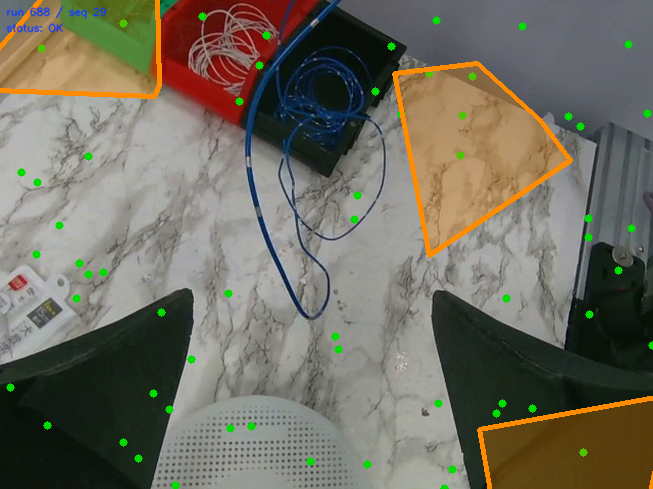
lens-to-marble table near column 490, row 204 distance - 0.518 meters
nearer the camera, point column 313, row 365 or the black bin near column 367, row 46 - point column 313, row 365
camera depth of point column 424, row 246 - 0.480 meters
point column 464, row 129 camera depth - 0.553 meters
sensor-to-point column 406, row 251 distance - 0.473 meters
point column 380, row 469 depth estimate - 0.388 meters
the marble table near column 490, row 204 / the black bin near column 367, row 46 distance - 0.253 meters
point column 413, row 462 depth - 0.395 meters
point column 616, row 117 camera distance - 0.587 meters
